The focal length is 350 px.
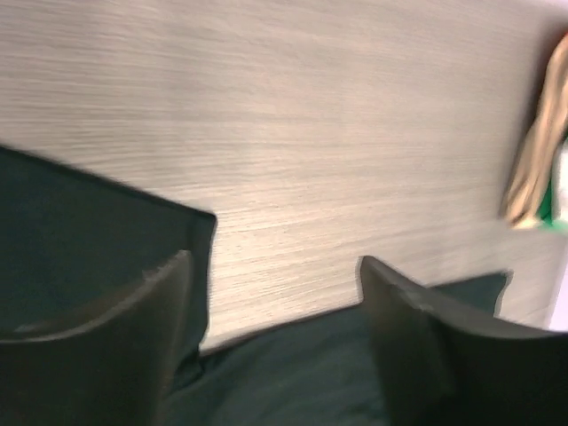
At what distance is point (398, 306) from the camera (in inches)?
3.87

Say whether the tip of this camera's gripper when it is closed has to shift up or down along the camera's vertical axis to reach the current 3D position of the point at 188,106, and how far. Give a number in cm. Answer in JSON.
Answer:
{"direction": "up", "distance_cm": 8.5}

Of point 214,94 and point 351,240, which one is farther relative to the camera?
point 351,240

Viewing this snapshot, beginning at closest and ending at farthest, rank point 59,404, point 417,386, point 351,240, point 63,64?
point 59,404 → point 417,386 → point 63,64 → point 351,240

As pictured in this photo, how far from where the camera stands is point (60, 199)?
0.625ft

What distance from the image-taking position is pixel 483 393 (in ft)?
0.203

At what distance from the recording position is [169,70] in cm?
20.3

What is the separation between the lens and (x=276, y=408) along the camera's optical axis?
313 mm

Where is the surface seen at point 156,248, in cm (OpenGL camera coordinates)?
(-8.3, -2.1, -22.4)

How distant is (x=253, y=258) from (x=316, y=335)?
107mm

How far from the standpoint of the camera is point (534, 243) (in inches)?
19.30

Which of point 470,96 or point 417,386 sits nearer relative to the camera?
point 417,386

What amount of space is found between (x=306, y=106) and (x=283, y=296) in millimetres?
151

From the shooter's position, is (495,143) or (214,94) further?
(495,143)

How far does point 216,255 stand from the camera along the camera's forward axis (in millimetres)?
248

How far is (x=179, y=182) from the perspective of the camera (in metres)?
0.222

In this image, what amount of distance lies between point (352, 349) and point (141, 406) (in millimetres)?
286

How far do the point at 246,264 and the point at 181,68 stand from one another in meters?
0.140

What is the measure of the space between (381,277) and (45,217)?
0.180 m

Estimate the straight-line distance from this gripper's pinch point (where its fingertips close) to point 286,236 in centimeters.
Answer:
12.5

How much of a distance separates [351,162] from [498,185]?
0.228m

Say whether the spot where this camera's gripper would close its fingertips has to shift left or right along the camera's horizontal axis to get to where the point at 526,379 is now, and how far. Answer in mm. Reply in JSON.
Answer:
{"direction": "right", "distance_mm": 41}

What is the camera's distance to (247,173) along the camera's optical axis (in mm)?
244

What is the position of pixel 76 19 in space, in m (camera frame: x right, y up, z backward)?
(-0.106, 0.100, -0.176)

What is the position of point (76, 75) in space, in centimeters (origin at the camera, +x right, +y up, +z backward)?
(-11.0, 7.3, -18.2)

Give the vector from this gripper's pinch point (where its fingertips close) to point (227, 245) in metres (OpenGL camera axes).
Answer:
(-0.038, -0.004, -0.101)

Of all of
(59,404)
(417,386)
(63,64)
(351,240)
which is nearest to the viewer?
(59,404)
